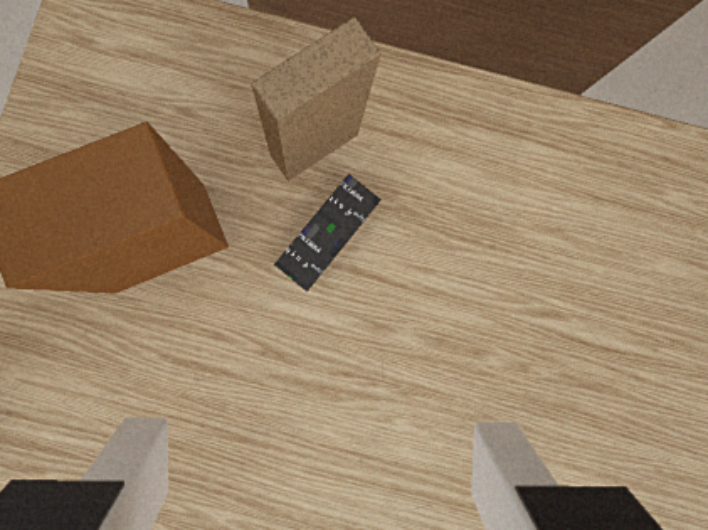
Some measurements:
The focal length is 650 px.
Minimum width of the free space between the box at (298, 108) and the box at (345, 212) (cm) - 2cm
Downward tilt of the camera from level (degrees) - 85 deg
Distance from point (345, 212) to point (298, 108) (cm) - 16cm
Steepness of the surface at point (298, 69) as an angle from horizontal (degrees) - 0 deg
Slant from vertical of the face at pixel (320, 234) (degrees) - 90 deg
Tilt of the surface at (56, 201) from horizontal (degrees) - 0 deg
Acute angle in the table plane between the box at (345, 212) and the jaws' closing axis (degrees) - 52 deg
